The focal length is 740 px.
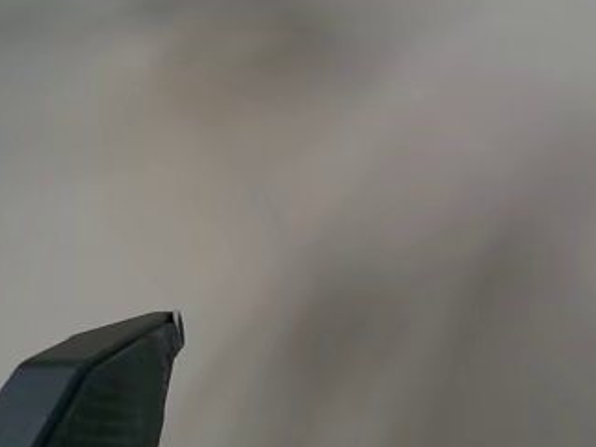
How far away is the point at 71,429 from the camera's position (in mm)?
70

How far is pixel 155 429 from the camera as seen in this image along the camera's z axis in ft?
0.315

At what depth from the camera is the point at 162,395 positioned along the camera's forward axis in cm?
9.9

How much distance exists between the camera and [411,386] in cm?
16.6

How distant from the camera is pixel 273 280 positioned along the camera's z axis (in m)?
0.194

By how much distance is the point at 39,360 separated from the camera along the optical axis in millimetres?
78
